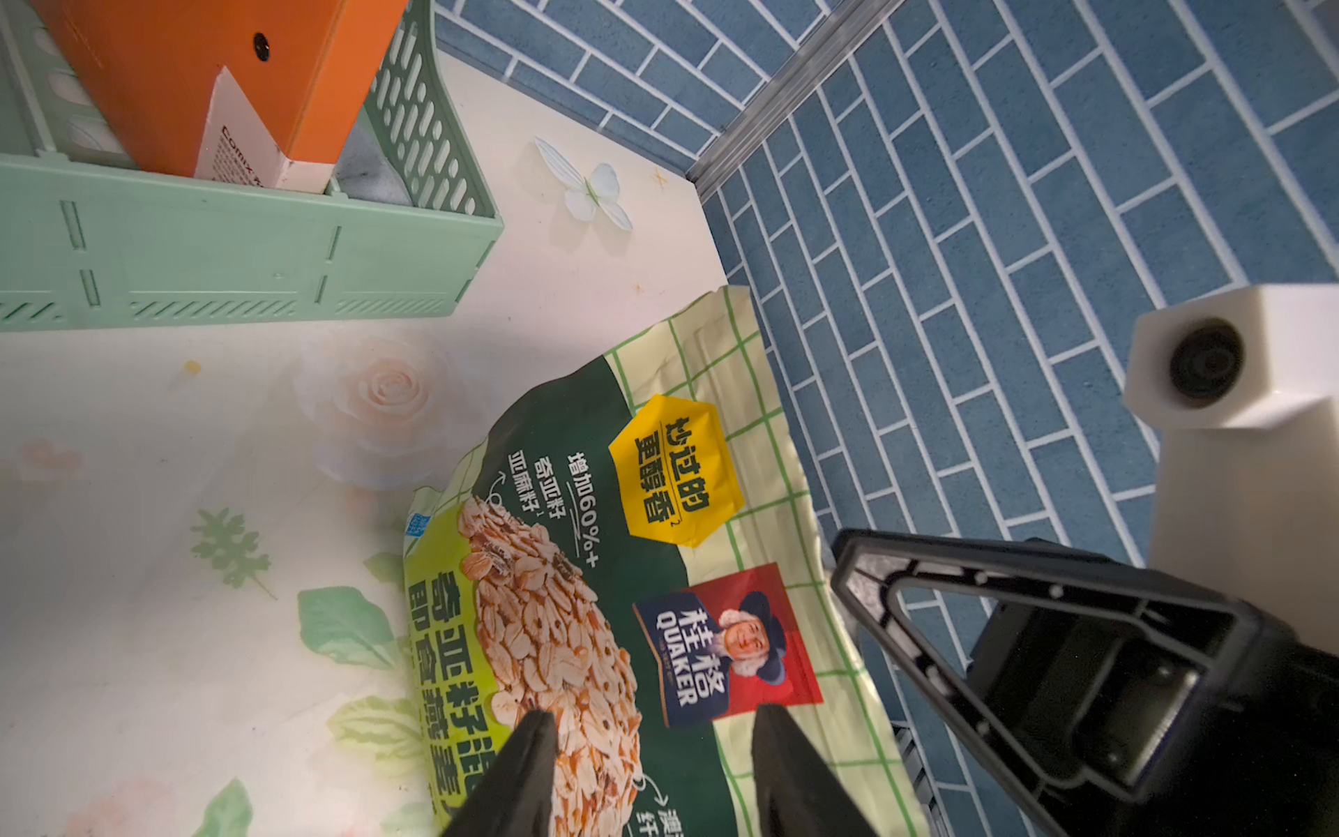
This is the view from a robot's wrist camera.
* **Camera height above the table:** 28.4 centimetres
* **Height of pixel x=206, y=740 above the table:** 0.0 centimetres
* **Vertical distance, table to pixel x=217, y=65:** 9.6 centimetres
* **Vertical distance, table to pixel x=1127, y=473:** 27.0 centimetres
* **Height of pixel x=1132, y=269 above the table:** 32.7 centimetres
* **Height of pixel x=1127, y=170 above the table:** 35.0 centimetres
